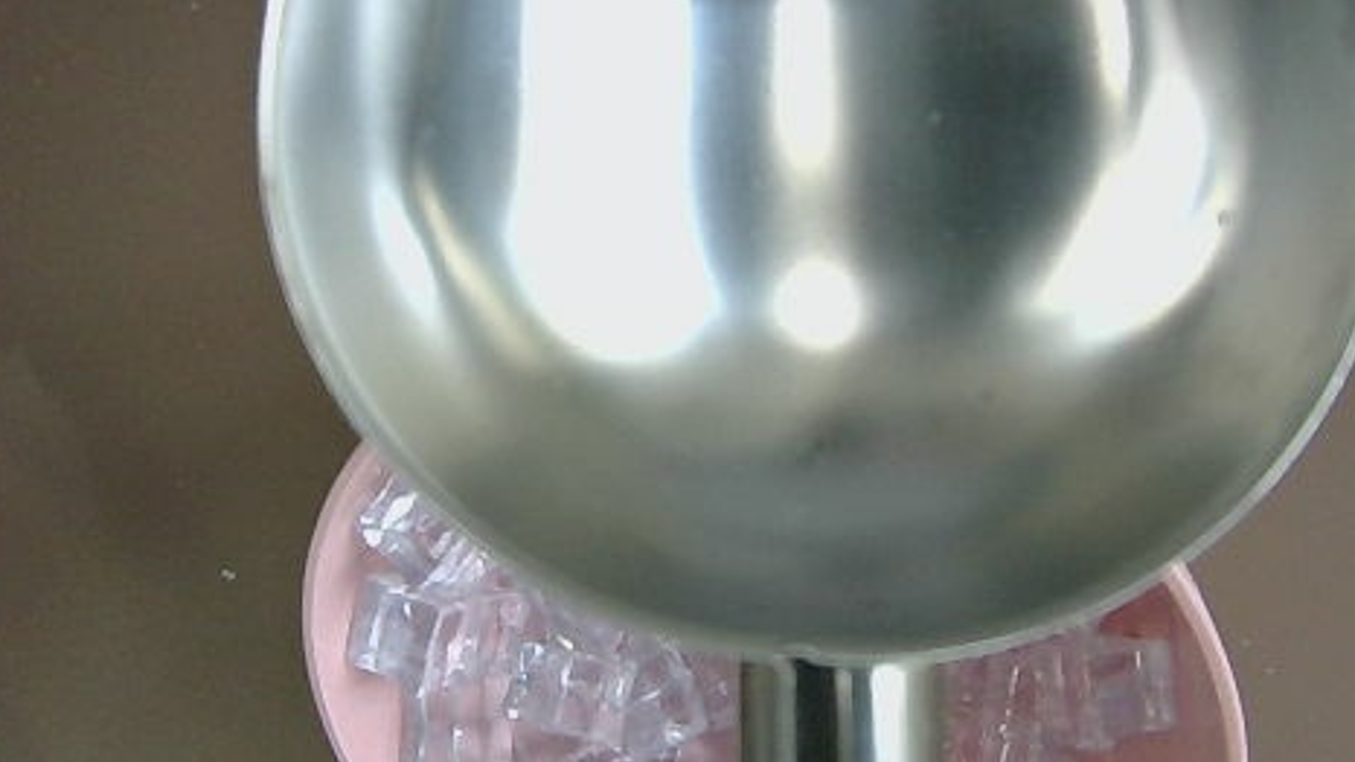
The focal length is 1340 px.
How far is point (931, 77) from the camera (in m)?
0.148
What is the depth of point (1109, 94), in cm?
14.7
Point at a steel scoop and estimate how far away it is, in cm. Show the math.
Position in the image: (835, 132)
Endpoints: (324, 372), (1344, 372)
Span in pixels = 1344 - 324 = 1020 px
Real span ≈ 10.2 cm
Distance = focal length * real span / span in pixels = 1340 * 10.2 / 1020 = 13.4 cm
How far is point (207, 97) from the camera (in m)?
0.351
